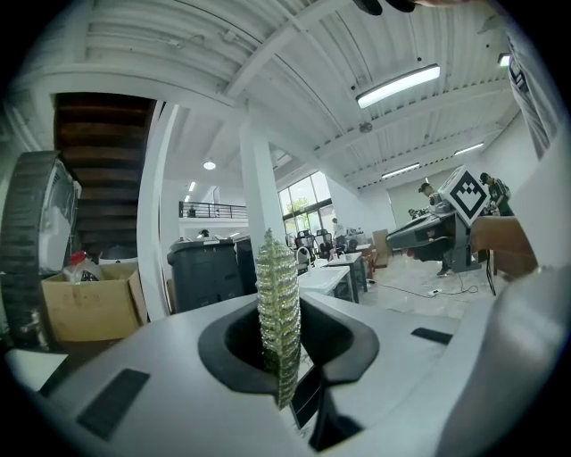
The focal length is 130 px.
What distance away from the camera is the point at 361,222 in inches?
204.76

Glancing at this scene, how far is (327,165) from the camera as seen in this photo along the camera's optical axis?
302.2 cm

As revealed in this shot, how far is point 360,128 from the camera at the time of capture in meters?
1.620

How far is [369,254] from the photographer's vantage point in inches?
109.52

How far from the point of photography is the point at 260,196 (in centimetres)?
113.1

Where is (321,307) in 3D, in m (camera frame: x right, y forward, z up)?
(0.025, 0.078, -0.053)

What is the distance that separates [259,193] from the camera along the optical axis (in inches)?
44.73

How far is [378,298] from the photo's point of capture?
192.3 centimetres

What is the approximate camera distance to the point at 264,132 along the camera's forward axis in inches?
54.94

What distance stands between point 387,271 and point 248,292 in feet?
11.393

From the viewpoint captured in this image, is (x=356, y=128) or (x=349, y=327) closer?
(x=349, y=327)

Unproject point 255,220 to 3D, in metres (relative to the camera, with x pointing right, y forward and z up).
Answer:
(-0.249, 1.175, 0.045)

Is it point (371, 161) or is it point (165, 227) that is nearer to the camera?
point (165, 227)

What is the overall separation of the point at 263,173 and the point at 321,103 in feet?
4.804

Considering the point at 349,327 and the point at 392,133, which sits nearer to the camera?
the point at 349,327

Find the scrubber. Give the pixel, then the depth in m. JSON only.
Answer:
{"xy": [277, 308], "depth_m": 0.072}

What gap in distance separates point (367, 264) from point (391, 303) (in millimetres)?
1073

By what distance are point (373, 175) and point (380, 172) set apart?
260 mm
